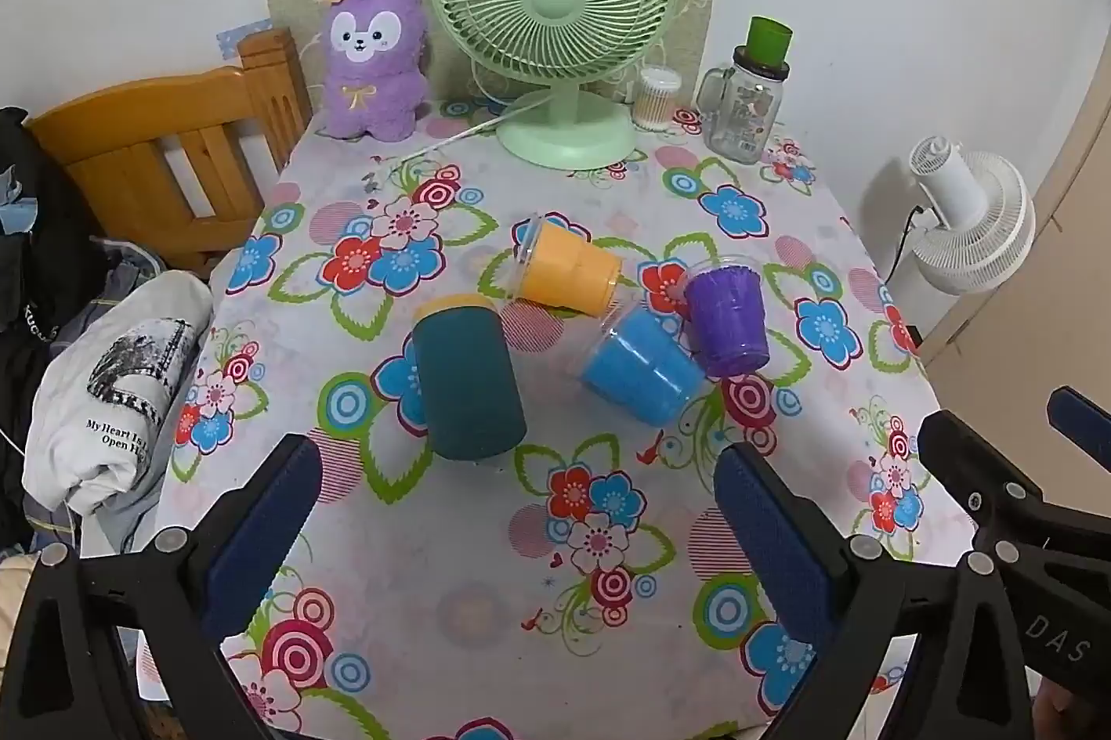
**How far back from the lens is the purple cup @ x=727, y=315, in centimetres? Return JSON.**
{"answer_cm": 34}

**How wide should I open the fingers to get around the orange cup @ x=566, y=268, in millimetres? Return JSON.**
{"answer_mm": 74}

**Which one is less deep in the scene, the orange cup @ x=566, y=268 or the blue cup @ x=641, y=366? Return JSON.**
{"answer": "blue cup"}

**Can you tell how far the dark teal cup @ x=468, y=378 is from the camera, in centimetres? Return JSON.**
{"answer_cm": 31}

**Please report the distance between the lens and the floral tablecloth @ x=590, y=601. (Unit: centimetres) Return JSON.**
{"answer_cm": 26}

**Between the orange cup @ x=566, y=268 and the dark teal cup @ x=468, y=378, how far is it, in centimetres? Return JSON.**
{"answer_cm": 12}

